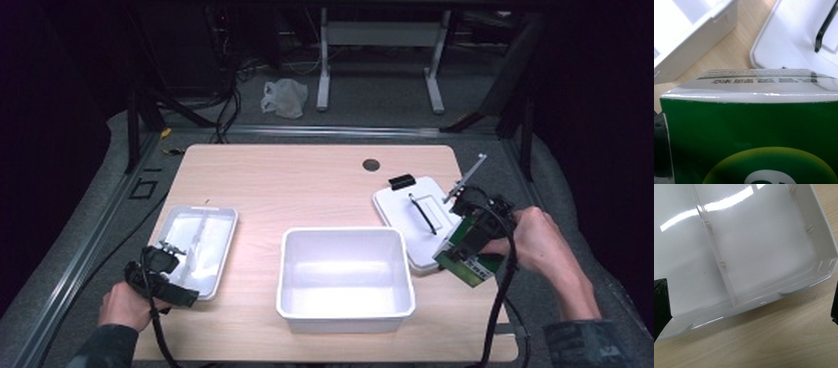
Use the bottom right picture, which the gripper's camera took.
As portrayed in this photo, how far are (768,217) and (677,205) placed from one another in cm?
8.9

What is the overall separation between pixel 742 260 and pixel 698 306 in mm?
62

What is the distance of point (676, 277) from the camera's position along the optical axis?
0.520 ft

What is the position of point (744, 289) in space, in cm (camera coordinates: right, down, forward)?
(-0.1, 1.2, 15.5)

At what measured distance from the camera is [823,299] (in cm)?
15.1

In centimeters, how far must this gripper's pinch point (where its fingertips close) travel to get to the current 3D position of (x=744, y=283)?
4.1

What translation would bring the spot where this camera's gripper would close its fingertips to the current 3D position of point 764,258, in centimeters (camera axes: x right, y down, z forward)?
(1.5, -2.4, 4.0)

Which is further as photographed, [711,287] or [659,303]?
[711,287]

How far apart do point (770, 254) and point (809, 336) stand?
81 millimetres

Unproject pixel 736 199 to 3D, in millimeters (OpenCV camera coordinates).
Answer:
(-9, -72, 155)

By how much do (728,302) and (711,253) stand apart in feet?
0.161

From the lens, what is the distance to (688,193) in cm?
15.8

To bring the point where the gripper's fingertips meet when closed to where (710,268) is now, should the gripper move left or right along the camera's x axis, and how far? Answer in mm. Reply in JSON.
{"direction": "left", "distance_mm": 36}

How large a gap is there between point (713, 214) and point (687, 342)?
0.126 m

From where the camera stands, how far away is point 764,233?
154 millimetres

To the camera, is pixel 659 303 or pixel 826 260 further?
pixel 826 260

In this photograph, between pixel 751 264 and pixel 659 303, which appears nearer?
pixel 659 303

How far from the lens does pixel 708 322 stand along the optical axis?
0.492 ft

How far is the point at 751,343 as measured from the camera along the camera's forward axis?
15.5 centimetres

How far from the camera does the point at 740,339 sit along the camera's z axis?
6.12 inches

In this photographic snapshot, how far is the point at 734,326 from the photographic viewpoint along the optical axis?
0.511 ft

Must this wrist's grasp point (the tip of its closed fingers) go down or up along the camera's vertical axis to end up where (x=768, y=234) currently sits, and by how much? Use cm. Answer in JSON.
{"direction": "up", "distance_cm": 4.6}

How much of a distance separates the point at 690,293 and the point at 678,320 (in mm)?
29

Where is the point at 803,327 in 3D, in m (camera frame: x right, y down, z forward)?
(0.051, 0.046, 0.152)

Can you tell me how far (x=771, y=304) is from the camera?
0.154 meters
